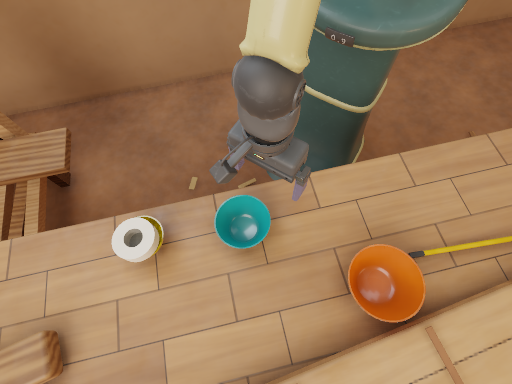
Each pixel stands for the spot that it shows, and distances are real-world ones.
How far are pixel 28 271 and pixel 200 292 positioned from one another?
0.359 metres

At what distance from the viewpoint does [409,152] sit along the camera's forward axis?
2.248ft

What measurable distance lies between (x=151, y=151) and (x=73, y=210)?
0.500 metres

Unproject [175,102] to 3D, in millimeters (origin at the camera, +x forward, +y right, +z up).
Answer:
(1799, -492, 547)

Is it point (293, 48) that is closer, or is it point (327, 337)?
point (293, 48)

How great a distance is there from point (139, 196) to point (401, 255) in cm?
134.3

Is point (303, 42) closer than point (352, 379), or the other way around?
point (303, 42)

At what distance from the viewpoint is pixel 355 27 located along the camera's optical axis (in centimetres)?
54.7

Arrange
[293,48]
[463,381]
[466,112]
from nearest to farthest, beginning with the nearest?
[293,48], [463,381], [466,112]

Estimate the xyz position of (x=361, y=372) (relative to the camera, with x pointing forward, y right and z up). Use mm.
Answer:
(467, 167, -286)

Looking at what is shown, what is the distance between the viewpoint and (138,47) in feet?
5.239

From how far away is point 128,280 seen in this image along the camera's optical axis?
58.6 cm

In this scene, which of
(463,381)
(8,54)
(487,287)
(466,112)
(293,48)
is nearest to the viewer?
(293,48)

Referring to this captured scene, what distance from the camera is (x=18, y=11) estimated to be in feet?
4.314

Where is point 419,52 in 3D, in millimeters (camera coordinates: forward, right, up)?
(1903, 1057, 902)

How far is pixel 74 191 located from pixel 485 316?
1.743 m

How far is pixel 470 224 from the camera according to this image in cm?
61.0

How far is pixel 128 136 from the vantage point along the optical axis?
5.598 ft

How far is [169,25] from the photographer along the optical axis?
1527mm

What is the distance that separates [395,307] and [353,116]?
0.683m

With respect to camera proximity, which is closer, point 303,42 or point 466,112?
point 303,42

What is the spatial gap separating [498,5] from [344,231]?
7.485 feet

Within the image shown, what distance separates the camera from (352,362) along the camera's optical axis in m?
0.473
